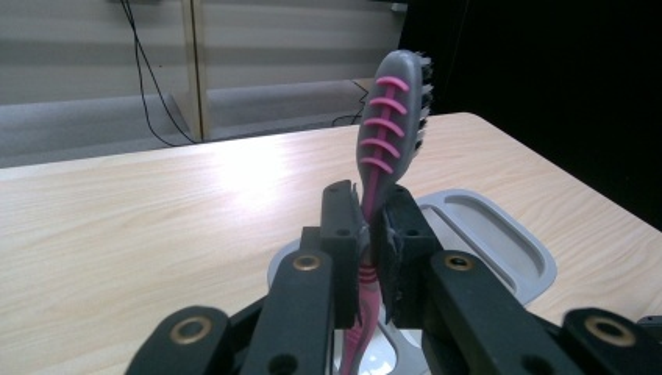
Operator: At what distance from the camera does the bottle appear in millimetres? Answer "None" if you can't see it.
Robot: None
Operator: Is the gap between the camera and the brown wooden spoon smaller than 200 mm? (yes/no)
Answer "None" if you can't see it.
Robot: None
Operator: Can you see a pink toothbrush? (yes/no)
Robot: yes
Operator: Is it the case that the point at (239, 327) lies farther from the camera than the point at (131, 28)? (yes/no)
Robot: no
